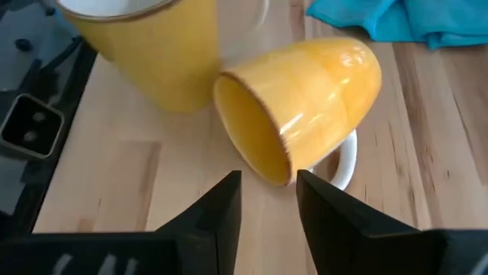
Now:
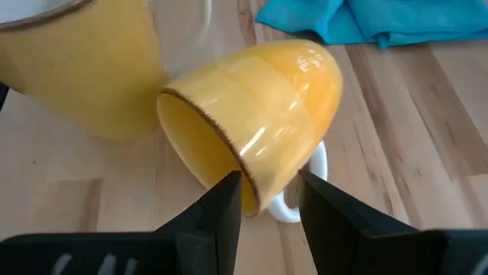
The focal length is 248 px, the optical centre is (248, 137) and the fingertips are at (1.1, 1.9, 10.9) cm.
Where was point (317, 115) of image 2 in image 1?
[352, 107]
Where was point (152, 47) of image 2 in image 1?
[213, 38]
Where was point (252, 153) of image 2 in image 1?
[289, 133]
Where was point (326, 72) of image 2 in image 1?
[367, 69]
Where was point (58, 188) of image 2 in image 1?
[127, 146]
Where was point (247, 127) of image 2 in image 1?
[289, 111]
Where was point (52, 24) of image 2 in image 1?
[148, 17]
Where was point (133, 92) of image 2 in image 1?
[193, 72]
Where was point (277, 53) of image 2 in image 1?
[324, 48]
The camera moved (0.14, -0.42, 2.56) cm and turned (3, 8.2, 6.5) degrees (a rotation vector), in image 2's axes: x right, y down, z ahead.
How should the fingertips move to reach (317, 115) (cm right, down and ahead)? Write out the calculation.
In image 1: (352, 107)
Lens distortion: small, but there's too little parallax to triangulate reliably
Depth by eye ≈ 13.1 cm
Right of the camera = (x − centre x) × depth ÷ focal length = (317 − 248) × 13.1 ÷ 248 = 3.6 cm
Down from the camera = (y − centre y) × depth ÷ focal length = (115 − 137) × 13.1 ÷ 248 = -1.2 cm
Offset = (right, down, depth) − fingertips = (3.6, -1.2, 13.1) − (1.1, 1.9, 10.9) = (2.5, -3.1, 2.2) cm
Between the fingers? no
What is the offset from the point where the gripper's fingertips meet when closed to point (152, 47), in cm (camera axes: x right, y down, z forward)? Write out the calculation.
In image 1: (213, 38)
Lens distortion: small, but there's too little parallax to triangulate reliably
Depth by eye ≈ 15.8 cm
Right of the camera = (x − centre x) × depth ÷ focal length = (152 − 248) × 15.8 ÷ 248 = -6.1 cm
Down from the camera = (y − centre y) × depth ÷ focal length = (47 − 137) × 15.8 ÷ 248 = -5.7 cm
Offset = (right, down, depth) − fingertips = (-6.1, -5.7, 15.8) − (1.1, 1.9, 10.9) = (-7.2, -7.6, 4.9) cm
Between the fingers? no
